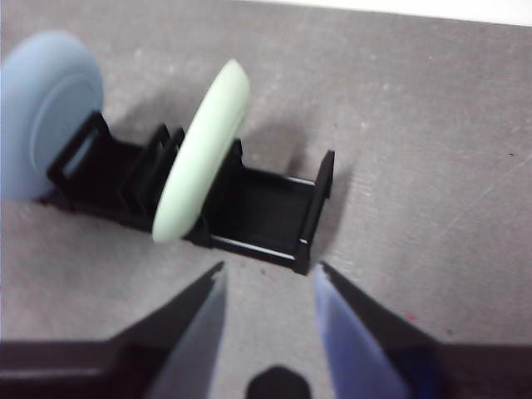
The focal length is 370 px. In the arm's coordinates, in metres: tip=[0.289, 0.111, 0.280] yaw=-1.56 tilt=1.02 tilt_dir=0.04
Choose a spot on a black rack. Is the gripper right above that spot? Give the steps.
Black rack: at (259, 214)
Going straight down, the gripper lands: below the image
Gap right in the image ≈ -0.024 m
Gap up in the image ≈ 0.198 m
Image right, in the arm's axes = (cos(yaw), sin(yaw)) = (cos(-1.56), sin(-1.56)) = (0.011, -1.000)
Image up, in the arm's axes = (-sin(yaw), cos(yaw)) = (1.000, 0.011)
Move = gap right · image right + gap up · image up = -0.024 · (0.011, -1.000) + 0.198 · (1.000, 0.011) = (0.198, 0.026) m
New position = tip + move = (0.289, 0.111) + (0.198, 0.026) = (0.487, 0.137) m
Distance to move = √(0.198² + 0.026²) = 0.200 m
Lined up (within 0.02 m)? 0.200 ≥ 0.02, so no
